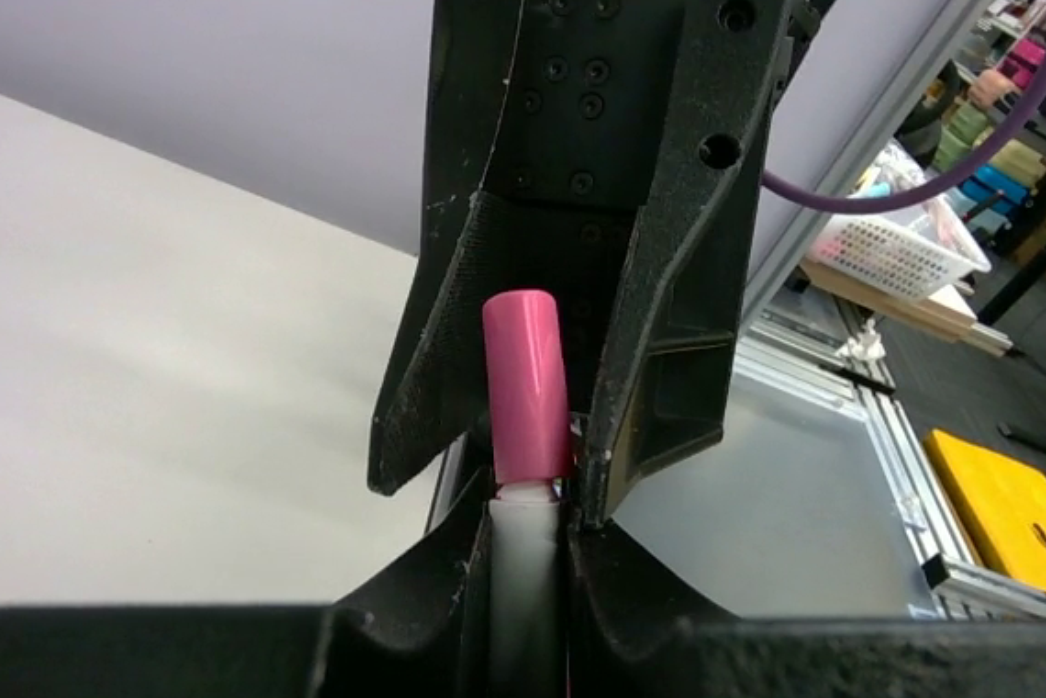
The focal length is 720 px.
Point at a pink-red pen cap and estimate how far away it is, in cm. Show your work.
Pixel: (520, 318)
Edge pixels: (519, 290), (534, 479)
Size in the image = sqrt((534 - 519)**2 + (479 - 290)**2) = 190 px
Real size ~ 3.4 cm
Distance from the camera = focal length * real size / size in the image = 720 * 3.4 / 190 = 12.9 cm
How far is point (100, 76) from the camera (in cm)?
75.7
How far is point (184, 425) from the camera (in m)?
0.522
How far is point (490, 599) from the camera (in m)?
0.108
